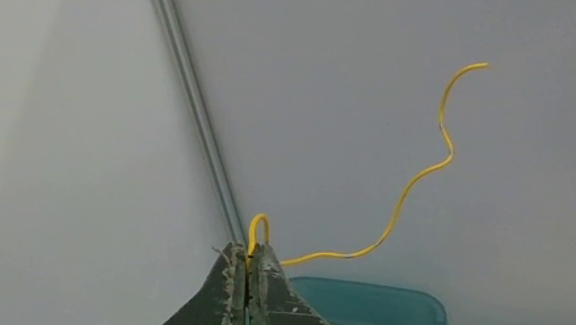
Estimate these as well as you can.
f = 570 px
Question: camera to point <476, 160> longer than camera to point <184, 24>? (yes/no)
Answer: No

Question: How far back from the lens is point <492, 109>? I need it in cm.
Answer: It's roughly 84.5 cm from the lens.

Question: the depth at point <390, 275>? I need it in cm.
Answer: Point <390, 275> sits about 104.9 cm away.

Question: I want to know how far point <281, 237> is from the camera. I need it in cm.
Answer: 113.3 cm.

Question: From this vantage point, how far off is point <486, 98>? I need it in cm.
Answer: Maybe 84.2 cm.

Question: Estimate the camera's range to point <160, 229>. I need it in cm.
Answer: Looks like 99.3 cm.

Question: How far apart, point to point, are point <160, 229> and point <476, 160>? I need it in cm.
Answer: 53.9 cm or so.

